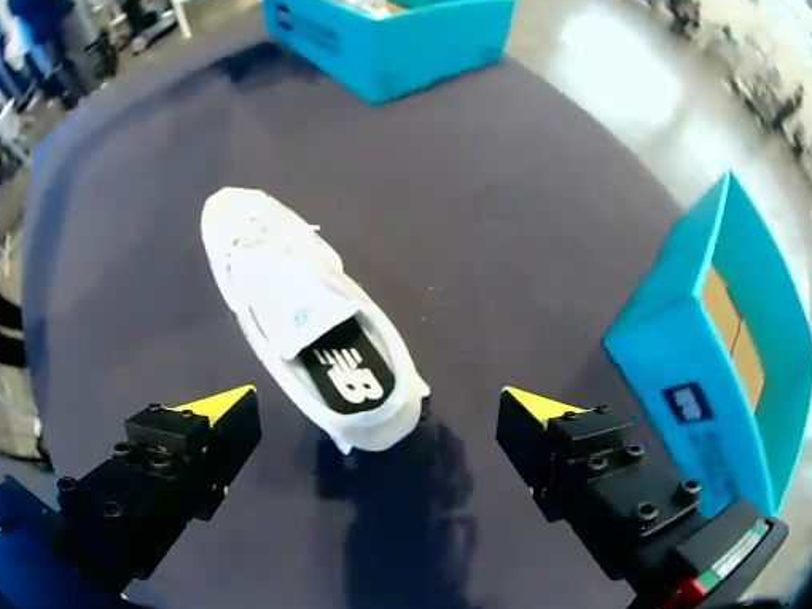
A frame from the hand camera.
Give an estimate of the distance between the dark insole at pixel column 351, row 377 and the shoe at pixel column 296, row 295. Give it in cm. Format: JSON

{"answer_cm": 7.9}

